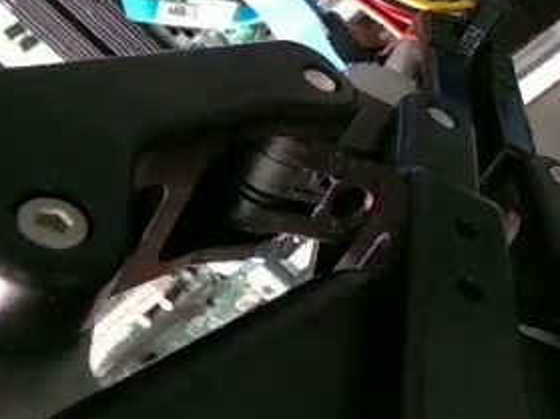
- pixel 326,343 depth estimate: 8 centimeters
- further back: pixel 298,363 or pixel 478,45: pixel 478,45
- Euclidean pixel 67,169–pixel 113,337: 35 centimeters
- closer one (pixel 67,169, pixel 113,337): pixel 67,169
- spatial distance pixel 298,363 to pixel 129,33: 27 centimeters
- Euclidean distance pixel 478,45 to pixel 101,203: 9 centimeters
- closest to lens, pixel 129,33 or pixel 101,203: pixel 101,203
